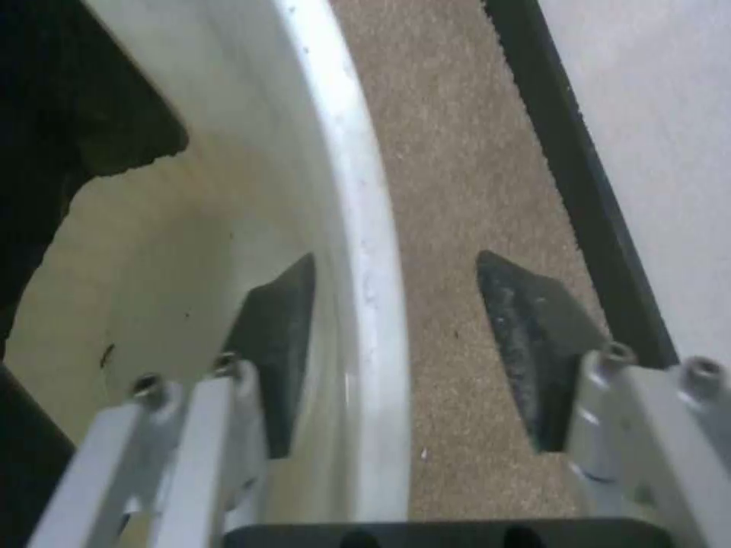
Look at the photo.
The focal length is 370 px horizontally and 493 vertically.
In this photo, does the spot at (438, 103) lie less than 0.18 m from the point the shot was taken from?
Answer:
no
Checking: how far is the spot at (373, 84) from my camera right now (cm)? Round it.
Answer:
about 37 cm
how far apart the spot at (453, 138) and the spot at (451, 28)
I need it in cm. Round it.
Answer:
about 9 cm
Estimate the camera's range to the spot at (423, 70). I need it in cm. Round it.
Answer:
about 37 cm
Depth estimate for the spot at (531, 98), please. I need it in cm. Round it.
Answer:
about 37 cm
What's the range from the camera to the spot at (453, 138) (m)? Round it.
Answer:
about 0.37 m
